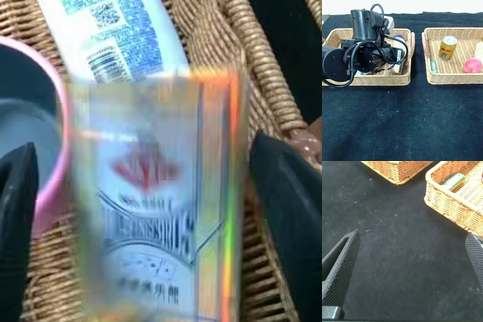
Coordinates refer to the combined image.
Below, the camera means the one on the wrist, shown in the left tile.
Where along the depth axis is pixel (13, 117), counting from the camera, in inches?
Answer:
7.7
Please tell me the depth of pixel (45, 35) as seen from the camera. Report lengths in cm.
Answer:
22.4
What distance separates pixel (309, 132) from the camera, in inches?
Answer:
5.9
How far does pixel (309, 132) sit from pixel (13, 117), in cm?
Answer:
13.9
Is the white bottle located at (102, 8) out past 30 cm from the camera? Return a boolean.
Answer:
False
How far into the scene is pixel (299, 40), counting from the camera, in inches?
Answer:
9.4
